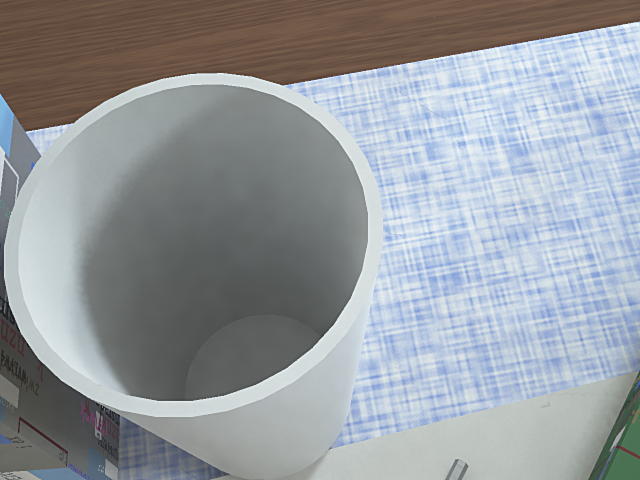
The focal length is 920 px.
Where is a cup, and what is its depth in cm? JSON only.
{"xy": [203, 267], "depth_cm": 26.3}
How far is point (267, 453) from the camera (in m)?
0.227
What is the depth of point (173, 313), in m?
0.267
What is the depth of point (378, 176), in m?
0.319
